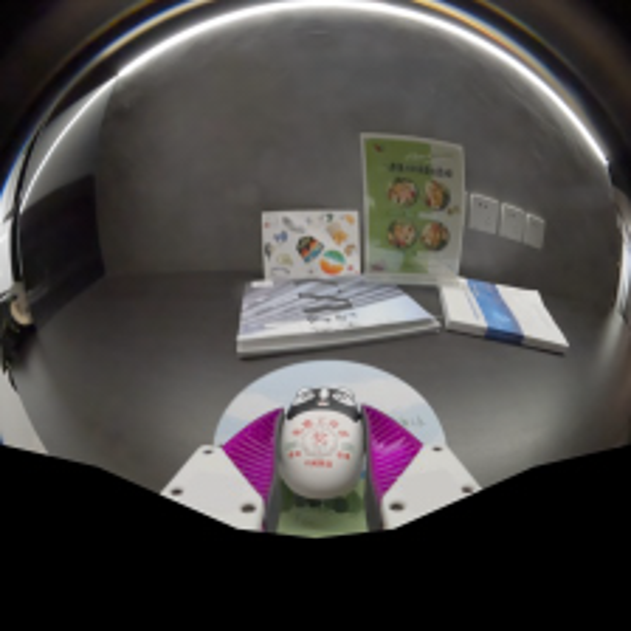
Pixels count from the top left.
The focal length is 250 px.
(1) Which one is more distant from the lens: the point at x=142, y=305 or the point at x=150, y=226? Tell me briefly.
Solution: The point at x=150, y=226 is farther.
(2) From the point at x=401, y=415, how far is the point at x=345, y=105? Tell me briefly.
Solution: 58.6 centimetres
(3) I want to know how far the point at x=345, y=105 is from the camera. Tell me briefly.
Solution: Looks like 38.9 centimetres.
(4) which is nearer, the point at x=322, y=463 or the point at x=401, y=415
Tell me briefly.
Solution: The point at x=322, y=463 is nearer the lens.
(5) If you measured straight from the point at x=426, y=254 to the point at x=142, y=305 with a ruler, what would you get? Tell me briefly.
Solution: approx 62.7 centimetres
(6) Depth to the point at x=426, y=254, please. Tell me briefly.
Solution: Close to 46.4 centimetres.
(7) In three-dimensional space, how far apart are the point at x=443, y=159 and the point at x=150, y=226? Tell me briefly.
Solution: That's roughly 75.7 centimetres.
